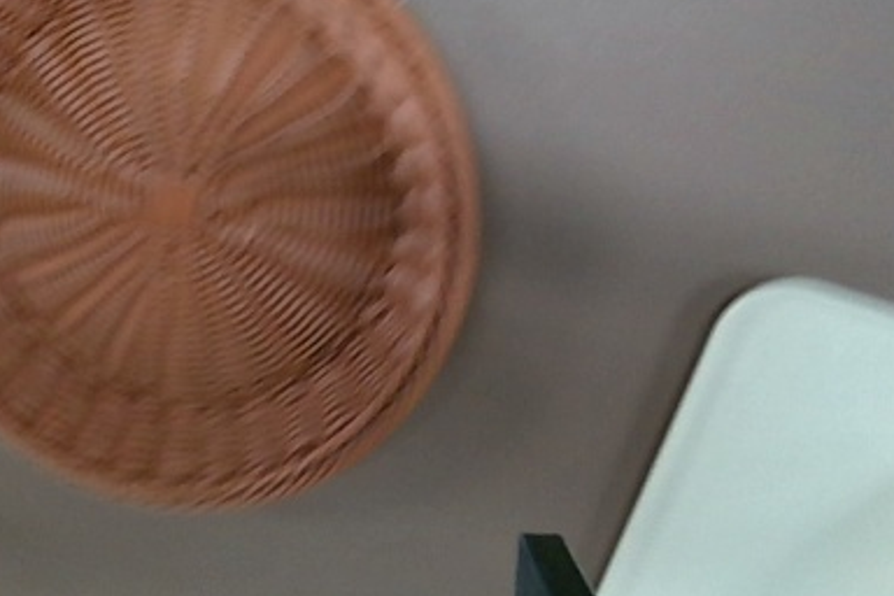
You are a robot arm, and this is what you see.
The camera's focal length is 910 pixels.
the whole bare basket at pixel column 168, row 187 left/right of gripper:
left
the tray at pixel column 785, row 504 left/right of gripper:
right
Own-frame vertical end effector shift toward the whole bare basket:
up
axial distance tip to the whole bare basket:
0.30 m
the tray depth along approach from the fingertips:
0.26 m
